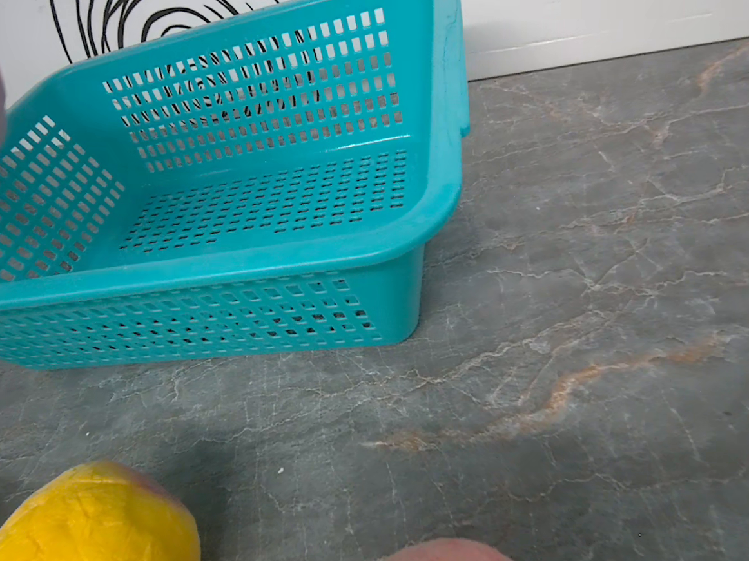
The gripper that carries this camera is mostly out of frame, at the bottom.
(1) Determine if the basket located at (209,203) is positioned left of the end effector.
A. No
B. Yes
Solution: B
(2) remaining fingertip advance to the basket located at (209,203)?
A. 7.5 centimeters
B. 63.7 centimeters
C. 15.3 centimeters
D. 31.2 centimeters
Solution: D
